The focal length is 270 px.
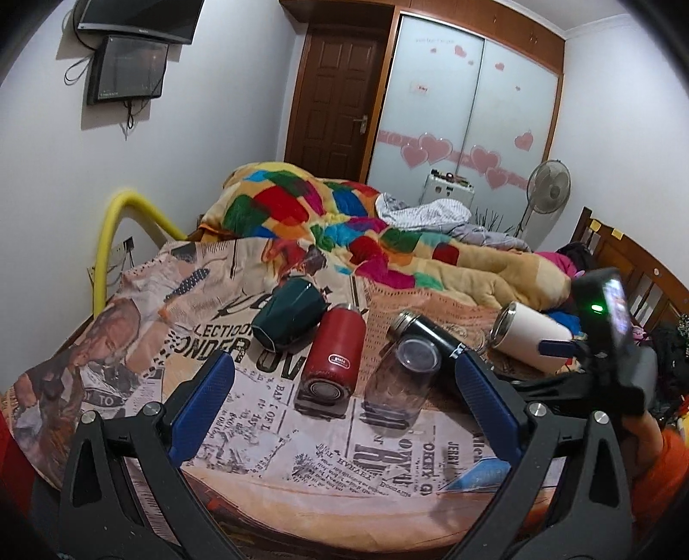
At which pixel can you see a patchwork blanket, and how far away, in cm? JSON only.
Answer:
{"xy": [345, 224], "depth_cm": 90.1}

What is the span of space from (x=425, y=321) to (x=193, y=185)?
1.62 m

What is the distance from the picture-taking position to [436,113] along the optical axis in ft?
5.57

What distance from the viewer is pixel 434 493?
0.625ft

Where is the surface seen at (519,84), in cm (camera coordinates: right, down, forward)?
(143.2, -159.0, 136.5)

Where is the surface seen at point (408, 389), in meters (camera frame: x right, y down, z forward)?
(0.063, 0.110, 0.241)

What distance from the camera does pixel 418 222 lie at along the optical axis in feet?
3.10

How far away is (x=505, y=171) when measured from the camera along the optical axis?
5.881 ft

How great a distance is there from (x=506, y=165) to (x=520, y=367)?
2.08 m

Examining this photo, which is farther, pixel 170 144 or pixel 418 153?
pixel 418 153

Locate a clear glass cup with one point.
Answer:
(403, 384)

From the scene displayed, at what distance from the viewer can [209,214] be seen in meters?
0.77

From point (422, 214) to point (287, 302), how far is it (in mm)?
876

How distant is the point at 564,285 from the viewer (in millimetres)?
620

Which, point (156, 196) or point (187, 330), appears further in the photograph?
point (156, 196)

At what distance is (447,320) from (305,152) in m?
2.53

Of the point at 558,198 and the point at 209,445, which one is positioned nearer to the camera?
the point at 209,445

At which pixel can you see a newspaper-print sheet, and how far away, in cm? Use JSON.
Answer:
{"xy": [276, 435], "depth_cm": 23.1}

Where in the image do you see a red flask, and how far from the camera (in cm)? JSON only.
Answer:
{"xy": [334, 360], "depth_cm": 25.9}

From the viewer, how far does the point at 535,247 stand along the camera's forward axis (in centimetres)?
177.6

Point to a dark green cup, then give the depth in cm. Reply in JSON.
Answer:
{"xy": [287, 315], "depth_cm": 30.7}

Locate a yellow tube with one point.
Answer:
(108, 228)

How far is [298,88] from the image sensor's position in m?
2.18
